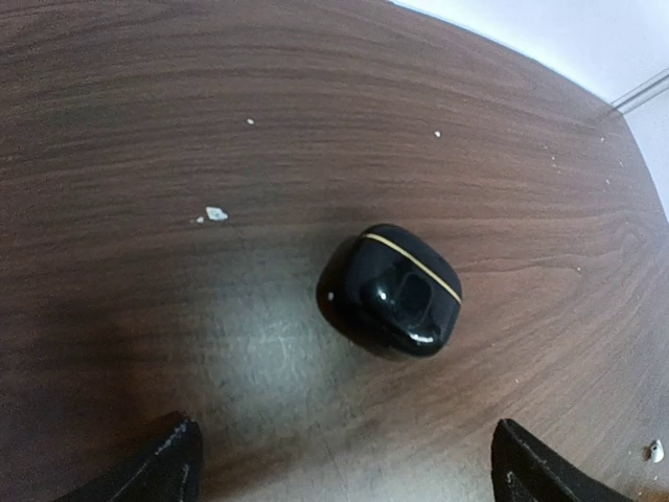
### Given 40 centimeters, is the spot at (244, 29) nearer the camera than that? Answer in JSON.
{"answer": true}

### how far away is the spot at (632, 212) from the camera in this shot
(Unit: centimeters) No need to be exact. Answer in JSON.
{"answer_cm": 35}

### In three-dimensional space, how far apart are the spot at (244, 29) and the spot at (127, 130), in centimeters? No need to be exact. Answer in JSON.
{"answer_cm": 9}

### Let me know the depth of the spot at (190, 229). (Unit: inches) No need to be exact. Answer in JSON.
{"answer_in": 5}

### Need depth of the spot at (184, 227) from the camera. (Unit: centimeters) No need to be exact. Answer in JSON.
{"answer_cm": 12}

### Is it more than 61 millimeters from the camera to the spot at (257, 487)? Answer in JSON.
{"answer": true}

